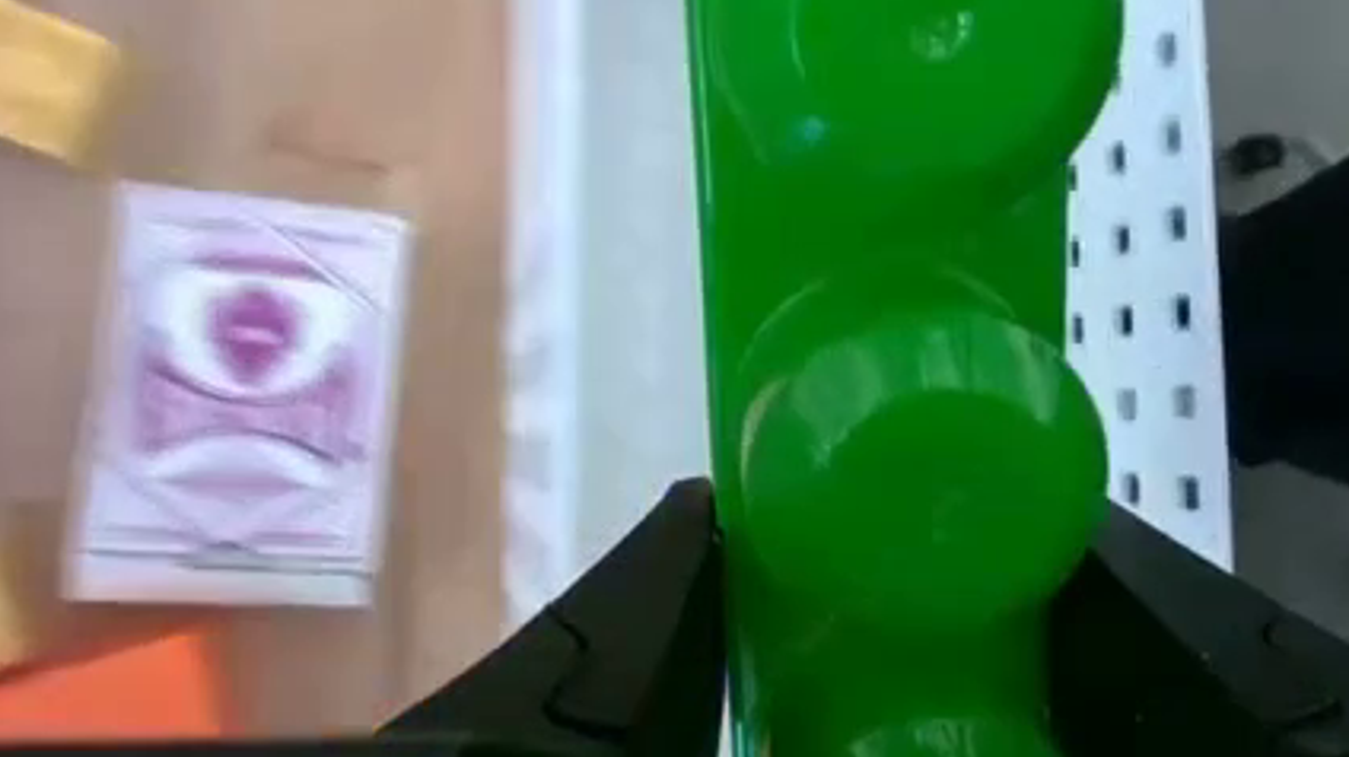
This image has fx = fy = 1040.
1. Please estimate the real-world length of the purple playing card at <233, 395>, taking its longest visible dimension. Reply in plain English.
That's around 98 millimetres.
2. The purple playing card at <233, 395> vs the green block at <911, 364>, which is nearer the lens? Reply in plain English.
Looks like the green block.
